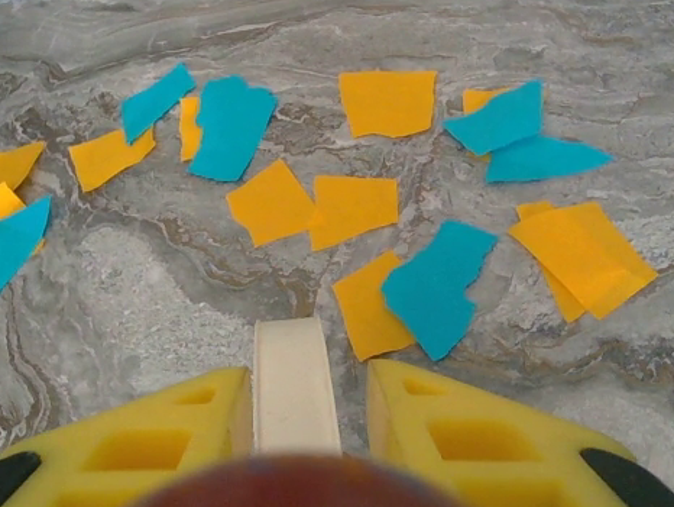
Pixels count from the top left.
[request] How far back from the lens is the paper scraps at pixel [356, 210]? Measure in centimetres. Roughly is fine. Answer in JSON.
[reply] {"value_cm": 34}
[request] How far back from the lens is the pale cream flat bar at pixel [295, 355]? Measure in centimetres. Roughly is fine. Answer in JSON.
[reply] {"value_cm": 10}
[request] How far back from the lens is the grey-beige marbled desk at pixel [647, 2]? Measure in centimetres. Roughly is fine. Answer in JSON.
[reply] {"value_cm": 38}
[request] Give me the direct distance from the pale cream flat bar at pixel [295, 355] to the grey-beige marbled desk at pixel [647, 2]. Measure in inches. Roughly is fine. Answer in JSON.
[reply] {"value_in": 16}
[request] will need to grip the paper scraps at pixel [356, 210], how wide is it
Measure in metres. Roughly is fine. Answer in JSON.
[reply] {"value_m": 0.05}
